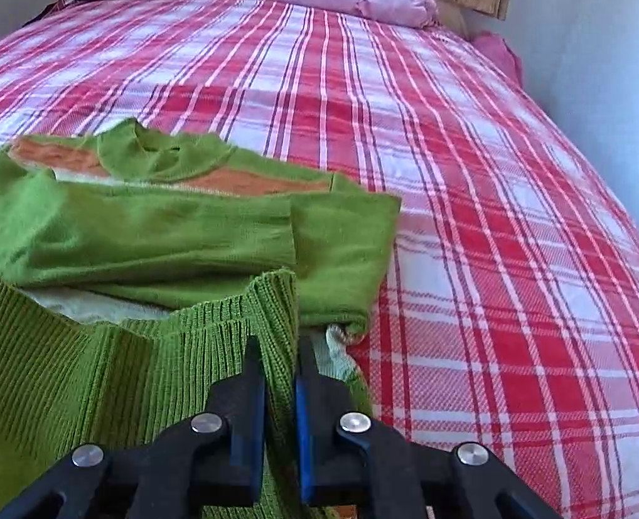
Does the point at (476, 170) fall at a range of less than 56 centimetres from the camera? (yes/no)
Yes.

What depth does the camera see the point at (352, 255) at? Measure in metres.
Looks like 0.266 metres.

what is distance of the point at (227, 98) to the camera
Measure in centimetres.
The point at (227, 98) sits about 44.7 centimetres away.

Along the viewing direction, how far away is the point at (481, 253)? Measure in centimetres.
Depth: 32.4 centimetres.

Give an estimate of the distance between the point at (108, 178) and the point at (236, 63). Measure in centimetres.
About 36.5 centimetres, straight-line.

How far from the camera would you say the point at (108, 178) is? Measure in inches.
12.1 inches from the camera.

